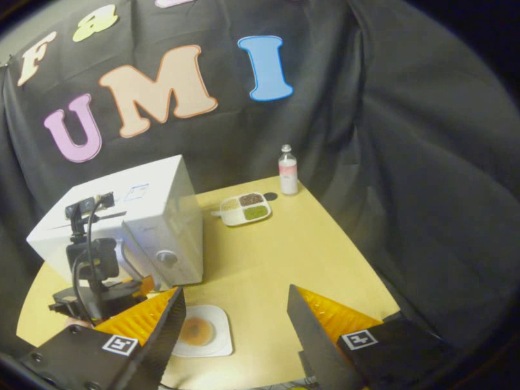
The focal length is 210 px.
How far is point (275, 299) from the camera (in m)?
0.391
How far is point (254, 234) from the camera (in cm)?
58.2
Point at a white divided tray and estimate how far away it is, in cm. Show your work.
Location: (243, 207)
Edge pixels: (219, 214), (268, 204)
Apparent size = sqrt((268 - 219)**2 + (214 - 204)**2) = 50 px
Actual size ~ 16.9 cm
Distance from the camera = focal length * actual size / apparent size = 210 * 16.9 / 50 = 71.0 cm
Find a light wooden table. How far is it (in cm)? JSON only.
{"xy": [296, 252], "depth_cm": 49.0}
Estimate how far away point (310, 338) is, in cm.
8.8
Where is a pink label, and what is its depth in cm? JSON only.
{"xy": [288, 171], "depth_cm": 65.0}
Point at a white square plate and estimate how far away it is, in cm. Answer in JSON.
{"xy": [204, 332], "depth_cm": 34.1}
